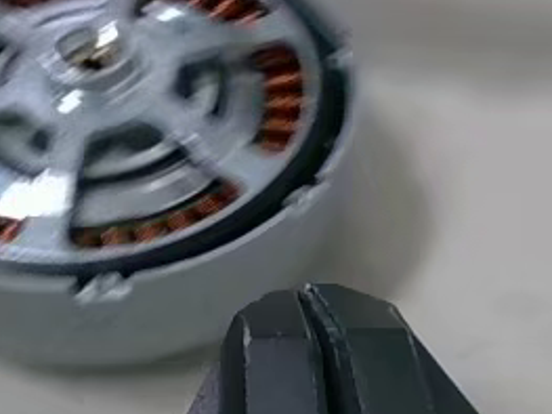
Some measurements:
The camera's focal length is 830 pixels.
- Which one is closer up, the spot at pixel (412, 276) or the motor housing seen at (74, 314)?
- The motor housing seen at (74, 314).
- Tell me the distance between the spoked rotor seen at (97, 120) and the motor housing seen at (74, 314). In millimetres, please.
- Around 37 millimetres.
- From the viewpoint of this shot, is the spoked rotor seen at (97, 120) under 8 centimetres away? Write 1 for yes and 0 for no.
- 0
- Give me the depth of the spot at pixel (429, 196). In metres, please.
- Around 0.164 metres.
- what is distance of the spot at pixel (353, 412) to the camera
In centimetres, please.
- Around 7.0 centimetres.
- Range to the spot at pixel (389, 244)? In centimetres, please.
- Around 15.5 centimetres.
